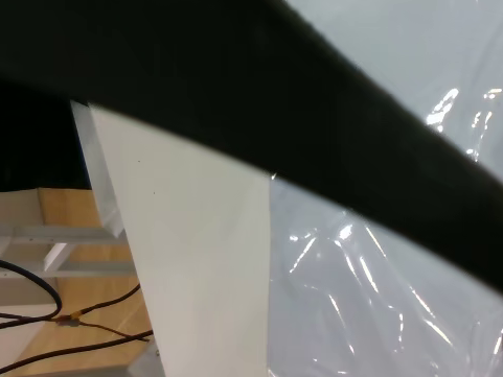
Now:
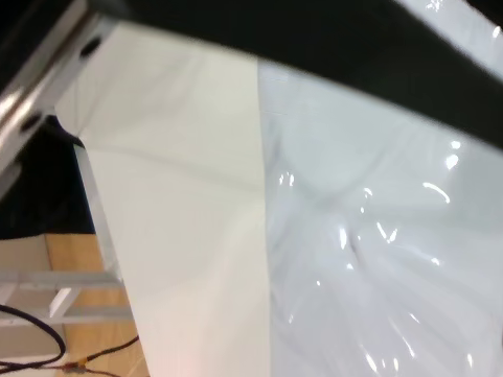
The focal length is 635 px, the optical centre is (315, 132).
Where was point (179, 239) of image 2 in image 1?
[189, 206]
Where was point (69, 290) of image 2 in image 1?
[64, 245]
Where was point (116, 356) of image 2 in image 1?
[109, 310]
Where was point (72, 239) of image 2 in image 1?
[66, 193]
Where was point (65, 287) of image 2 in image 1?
[60, 242]
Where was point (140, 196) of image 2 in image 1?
[148, 159]
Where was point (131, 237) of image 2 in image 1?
[137, 201]
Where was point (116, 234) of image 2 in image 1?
[121, 197]
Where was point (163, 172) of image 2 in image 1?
[173, 135]
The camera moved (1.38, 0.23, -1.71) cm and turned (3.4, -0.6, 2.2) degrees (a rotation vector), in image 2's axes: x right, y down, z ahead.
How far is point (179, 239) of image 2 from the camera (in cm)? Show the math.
Match in image 1: (189, 206)
Lens distortion: small
Without the rotation = (189, 206) rotated by (-3.4, 0.6, -2.2) degrees = (198, 249)
Disparity in x = 198 - 179 = 19 px
Pixels from centre = 198 - 315 = -117 px
Depth = (focal length · move right - pixels from centre · move ahead) / disparity = (635 · 1.38 - (-117) · (-1.71)) / 19 = (876.3 - 200.07) / 19 = 676.23 / 19 = 35.6 cm
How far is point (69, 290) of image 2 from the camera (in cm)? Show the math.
Match in image 1: (64, 245)
Lens distortion: small
Without the rotation = (64, 245) rotated by (-3.4, 0.6, -2.2) degrees = (74, 293)
Disparity in x = 74 - 69 = 5 px, too small to triangulate
Depth by eye ≈ 114.7 cm
